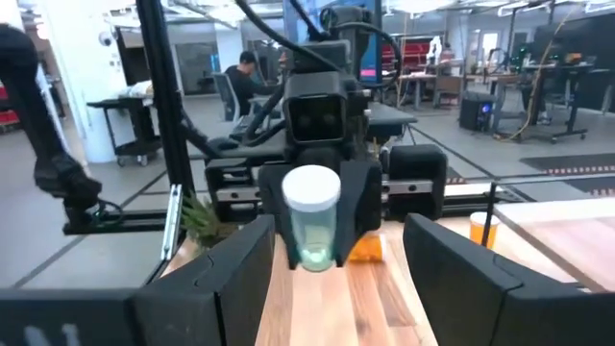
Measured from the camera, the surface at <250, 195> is ten inches away.
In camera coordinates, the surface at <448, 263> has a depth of three inches.
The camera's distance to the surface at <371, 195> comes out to nine inches.
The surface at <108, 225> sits twenty-seven inches from the camera.
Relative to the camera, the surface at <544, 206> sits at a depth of sixteen inches.
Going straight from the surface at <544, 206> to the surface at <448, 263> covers seventeen inches.
